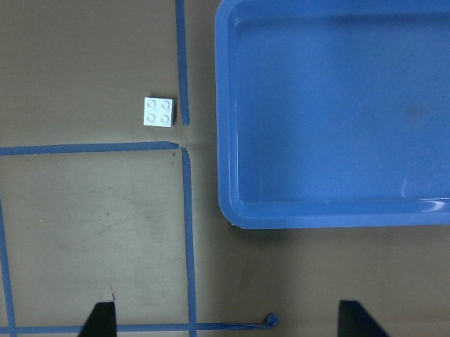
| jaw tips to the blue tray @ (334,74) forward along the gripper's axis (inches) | 11.2 |
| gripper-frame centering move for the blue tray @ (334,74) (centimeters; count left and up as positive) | [-14.2, 14.4] |
